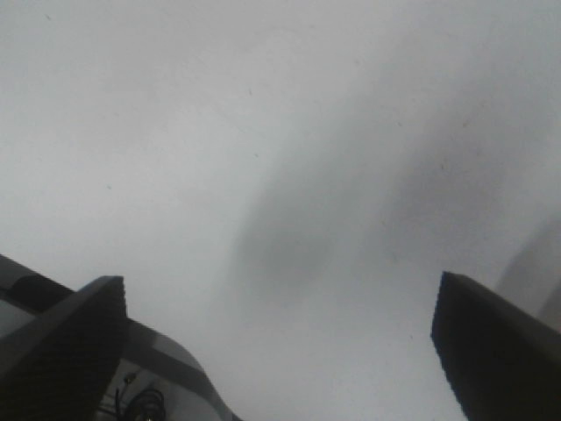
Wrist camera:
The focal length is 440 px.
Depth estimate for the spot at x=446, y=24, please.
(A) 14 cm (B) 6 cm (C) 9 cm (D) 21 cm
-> D
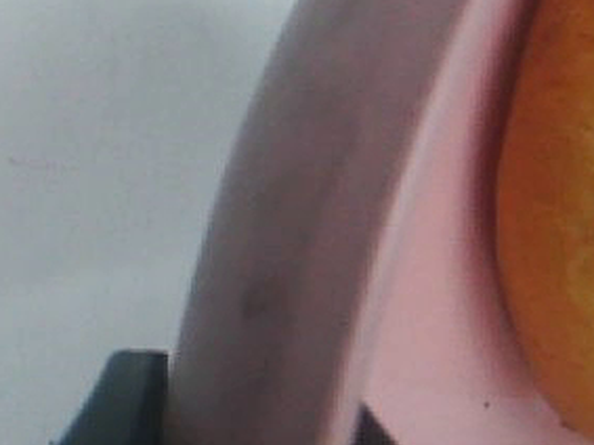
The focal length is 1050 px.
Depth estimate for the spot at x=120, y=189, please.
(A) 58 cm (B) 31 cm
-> B
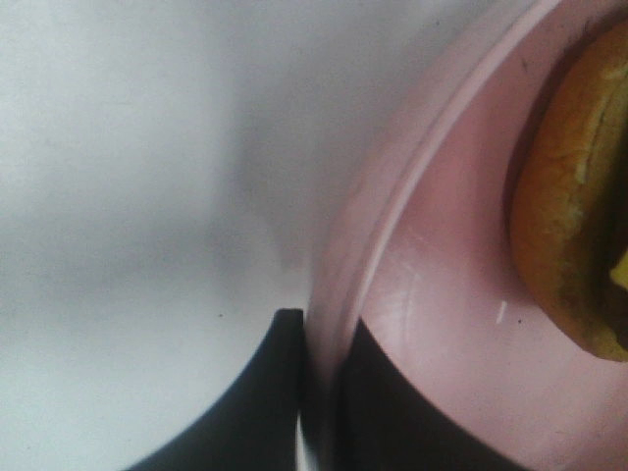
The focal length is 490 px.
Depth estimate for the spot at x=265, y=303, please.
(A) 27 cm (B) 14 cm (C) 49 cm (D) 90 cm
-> B
